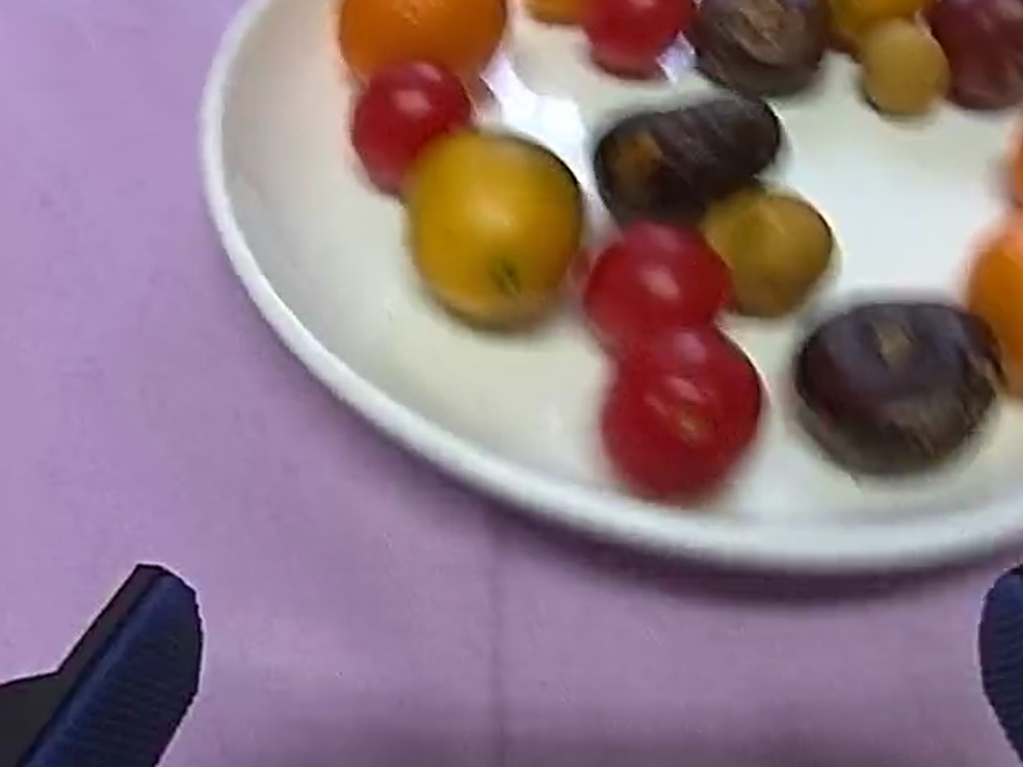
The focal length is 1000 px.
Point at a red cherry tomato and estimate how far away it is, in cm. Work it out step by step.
Location: (408, 103)
Edges: (358, 160), (450, 72)
Size in pixels = √((450 − 358)² + (160 − 72)²) = 127 px
Actual size ≈ 2.9 cm
Depth = focal length × actual size ÷ size in pixels = 1000 × 2.9 ÷ 127 = 22.8 cm
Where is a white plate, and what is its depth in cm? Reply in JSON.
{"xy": [499, 412], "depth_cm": 19.8}
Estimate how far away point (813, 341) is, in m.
0.192
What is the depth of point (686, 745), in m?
0.164
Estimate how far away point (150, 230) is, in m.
0.230
